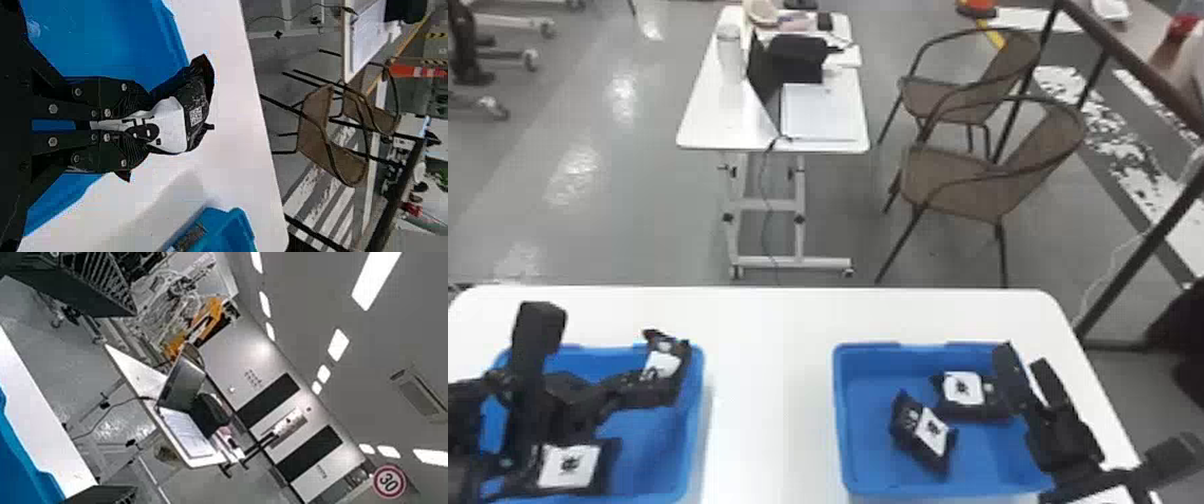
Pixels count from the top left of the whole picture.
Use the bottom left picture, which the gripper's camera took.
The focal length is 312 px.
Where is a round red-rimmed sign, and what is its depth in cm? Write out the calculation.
Pixel: (388, 481)
Endpoints: (390, 464), (390, 497)
Size in pixels = 497 - 464 = 33 px
Actual size ~ 47.4 cm
Distance = focal length * actual size / size in pixels = 312 * 47.4 / 33 = 448.1 cm
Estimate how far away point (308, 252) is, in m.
4.094
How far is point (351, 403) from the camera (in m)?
7.011
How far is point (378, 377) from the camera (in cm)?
484.9
